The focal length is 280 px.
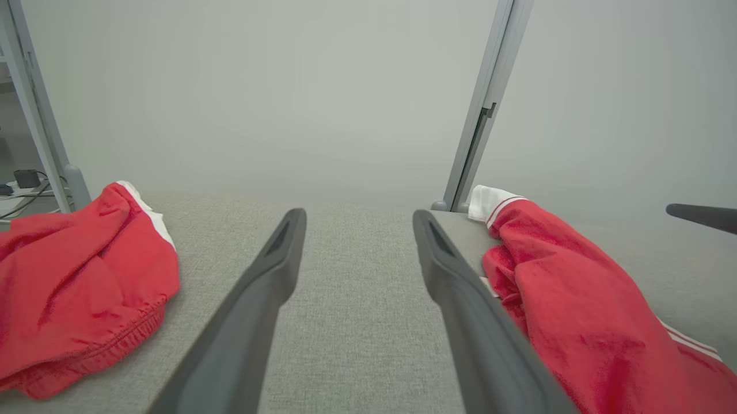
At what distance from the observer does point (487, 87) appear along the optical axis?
0.621 m

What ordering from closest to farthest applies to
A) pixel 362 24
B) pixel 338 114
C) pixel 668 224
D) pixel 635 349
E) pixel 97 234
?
pixel 635 349, pixel 97 234, pixel 362 24, pixel 338 114, pixel 668 224

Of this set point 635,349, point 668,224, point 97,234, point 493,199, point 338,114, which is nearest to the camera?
point 635,349

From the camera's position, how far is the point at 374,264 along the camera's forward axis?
0.303 metres

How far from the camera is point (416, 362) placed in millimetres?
212

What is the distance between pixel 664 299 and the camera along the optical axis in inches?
11.91

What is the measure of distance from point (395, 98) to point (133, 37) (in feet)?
1.836

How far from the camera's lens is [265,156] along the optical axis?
2.251 feet

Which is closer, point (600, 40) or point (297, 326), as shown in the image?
point (297, 326)

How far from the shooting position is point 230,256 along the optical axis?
294 millimetres

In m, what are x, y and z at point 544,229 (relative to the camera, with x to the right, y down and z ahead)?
(0.194, 0.032, 0.308)

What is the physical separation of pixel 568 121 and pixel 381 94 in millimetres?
445

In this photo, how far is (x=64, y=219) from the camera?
257mm

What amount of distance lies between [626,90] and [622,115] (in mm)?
58

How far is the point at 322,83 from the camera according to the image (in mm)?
610

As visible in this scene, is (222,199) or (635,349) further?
(222,199)

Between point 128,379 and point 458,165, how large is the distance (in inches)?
26.98

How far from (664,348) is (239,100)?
0.730m

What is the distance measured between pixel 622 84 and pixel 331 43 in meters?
0.650

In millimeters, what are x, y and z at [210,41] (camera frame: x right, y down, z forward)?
(-321, -325, 566)

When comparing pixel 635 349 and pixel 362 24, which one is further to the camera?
pixel 362 24

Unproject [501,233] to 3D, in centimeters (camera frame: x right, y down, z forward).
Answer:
(15.9, 3.9, 33.5)

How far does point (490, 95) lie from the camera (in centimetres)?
63.0
